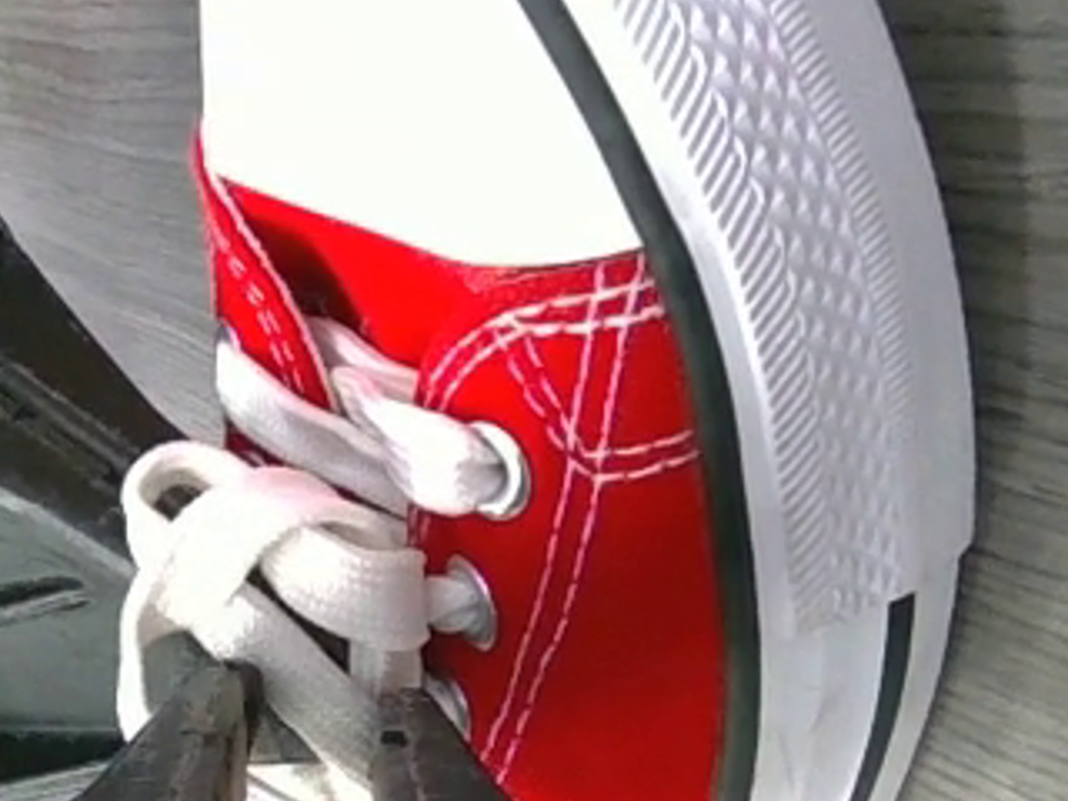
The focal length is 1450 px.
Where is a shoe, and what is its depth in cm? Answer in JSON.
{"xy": [575, 498], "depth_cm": 13.2}
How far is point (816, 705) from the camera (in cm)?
13.8
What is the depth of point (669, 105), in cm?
11.2
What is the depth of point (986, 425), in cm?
13.8
